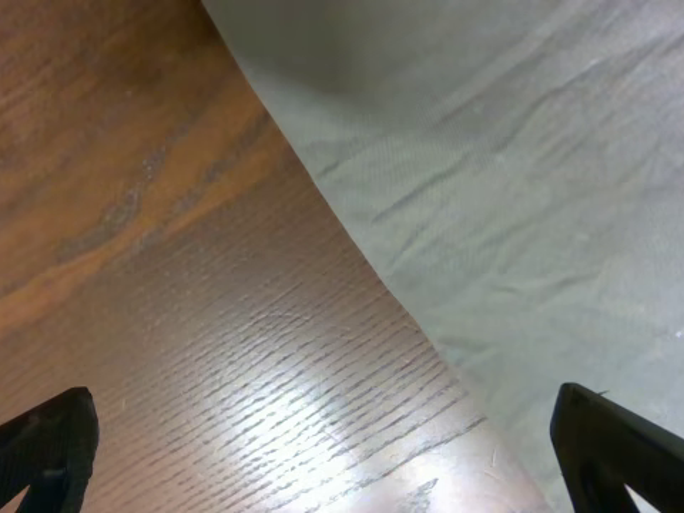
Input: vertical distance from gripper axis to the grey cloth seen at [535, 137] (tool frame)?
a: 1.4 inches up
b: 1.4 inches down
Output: a
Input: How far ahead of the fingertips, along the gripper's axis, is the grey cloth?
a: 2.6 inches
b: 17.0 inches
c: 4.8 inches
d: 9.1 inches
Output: c
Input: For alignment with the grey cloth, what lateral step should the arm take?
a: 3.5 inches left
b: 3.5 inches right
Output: b
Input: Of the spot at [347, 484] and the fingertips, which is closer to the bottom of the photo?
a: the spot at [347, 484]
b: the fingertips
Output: a
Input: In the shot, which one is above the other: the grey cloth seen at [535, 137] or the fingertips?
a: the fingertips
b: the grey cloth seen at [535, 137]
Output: b
